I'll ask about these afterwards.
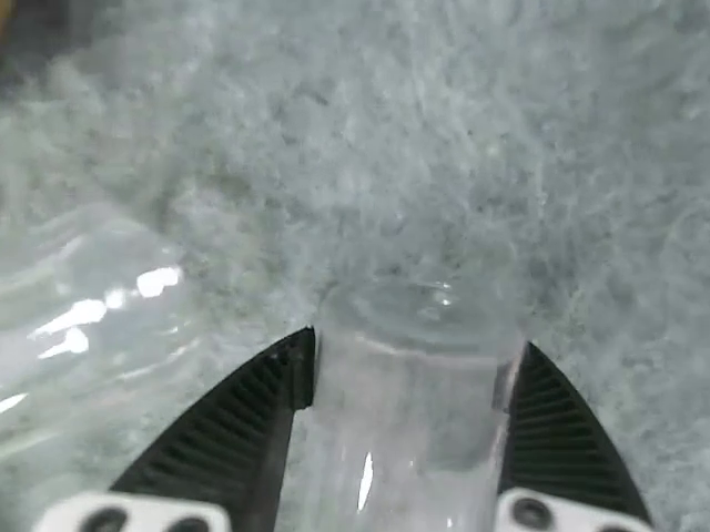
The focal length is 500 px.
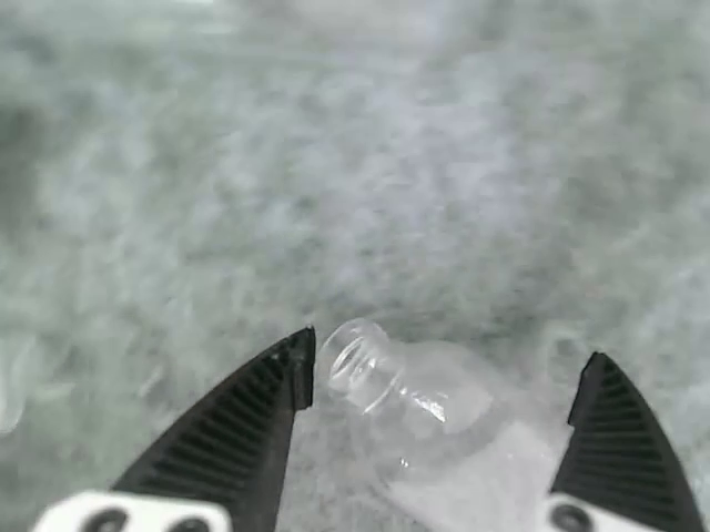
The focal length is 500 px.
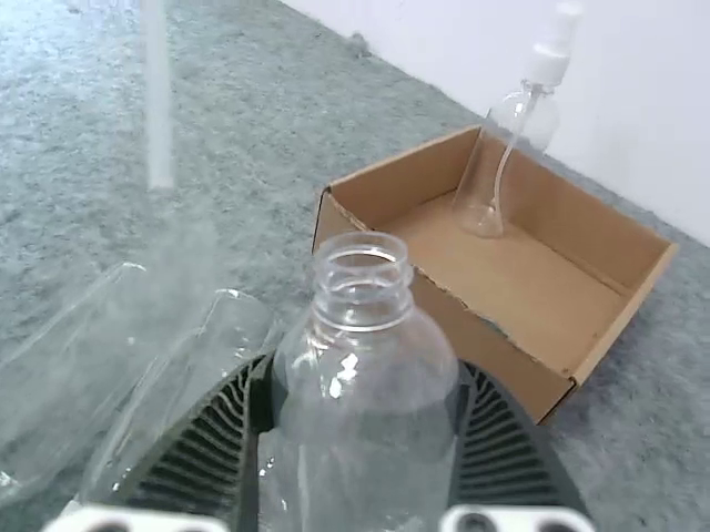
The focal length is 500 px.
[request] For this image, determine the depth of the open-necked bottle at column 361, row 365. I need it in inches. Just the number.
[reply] 4.2
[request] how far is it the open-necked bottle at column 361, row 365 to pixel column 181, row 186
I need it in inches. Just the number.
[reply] 10.2
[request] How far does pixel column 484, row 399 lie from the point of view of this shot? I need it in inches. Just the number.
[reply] 4.2
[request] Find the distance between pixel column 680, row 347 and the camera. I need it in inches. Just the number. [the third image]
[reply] 12.5
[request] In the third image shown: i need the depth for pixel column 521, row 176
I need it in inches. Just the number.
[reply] 12.7
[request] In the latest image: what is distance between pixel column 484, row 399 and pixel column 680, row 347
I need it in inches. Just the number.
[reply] 10.9
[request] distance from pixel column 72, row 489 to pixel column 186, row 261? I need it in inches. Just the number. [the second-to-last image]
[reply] 3.0
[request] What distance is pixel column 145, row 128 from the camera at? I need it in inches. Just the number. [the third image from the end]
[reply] 4.6
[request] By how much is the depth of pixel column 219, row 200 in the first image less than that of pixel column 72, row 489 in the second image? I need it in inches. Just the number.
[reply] 0.9
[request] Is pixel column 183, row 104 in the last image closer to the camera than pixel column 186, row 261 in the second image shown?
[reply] Nope
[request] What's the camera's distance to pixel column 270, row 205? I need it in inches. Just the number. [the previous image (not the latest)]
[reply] 5.0
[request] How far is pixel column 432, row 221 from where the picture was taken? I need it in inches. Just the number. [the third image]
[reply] 13.9
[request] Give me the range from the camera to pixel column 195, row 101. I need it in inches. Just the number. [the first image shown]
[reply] 4.6
